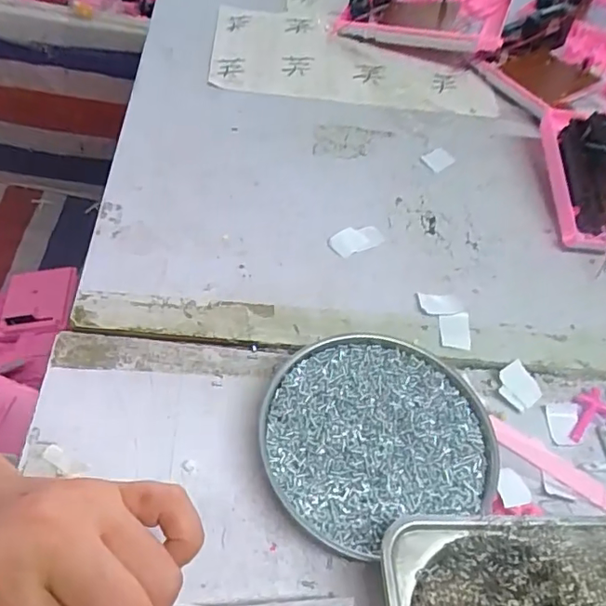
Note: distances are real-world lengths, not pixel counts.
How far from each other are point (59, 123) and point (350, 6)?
79.1 cm

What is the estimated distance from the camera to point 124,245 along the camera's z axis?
0.396 meters

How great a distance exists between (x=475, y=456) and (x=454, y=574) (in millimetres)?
76

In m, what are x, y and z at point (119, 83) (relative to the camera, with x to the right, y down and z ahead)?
(-0.347, -0.413, 1.047)

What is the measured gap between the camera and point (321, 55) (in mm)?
574

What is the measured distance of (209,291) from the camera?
1.246ft

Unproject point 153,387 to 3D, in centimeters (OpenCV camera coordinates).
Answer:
(-9.5, 5.3, 34.0)

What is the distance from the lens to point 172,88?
1.627 feet

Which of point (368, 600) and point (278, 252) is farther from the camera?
point (278, 252)

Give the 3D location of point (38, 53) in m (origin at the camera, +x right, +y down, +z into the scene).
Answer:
(-0.491, -0.461, 1.022)

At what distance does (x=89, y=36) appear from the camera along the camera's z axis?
0.976m

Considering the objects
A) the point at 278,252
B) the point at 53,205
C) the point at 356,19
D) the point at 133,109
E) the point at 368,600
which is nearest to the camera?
the point at 368,600

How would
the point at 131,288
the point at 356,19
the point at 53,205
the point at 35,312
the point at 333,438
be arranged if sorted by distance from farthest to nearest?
the point at 53,205, the point at 35,312, the point at 356,19, the point at 131,288, the point at 333,438

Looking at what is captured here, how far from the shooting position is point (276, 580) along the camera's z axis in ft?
0.936

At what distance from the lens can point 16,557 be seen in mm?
169

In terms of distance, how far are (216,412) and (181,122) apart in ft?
0.871

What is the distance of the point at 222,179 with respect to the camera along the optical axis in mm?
448

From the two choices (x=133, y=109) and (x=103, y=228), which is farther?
(x=133, y=109)

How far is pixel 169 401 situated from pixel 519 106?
1.445 ft

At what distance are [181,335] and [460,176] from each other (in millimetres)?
282

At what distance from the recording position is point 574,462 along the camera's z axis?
13.83 inches

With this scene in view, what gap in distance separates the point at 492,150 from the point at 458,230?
108 millimetres

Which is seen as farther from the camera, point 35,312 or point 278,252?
point 35,312
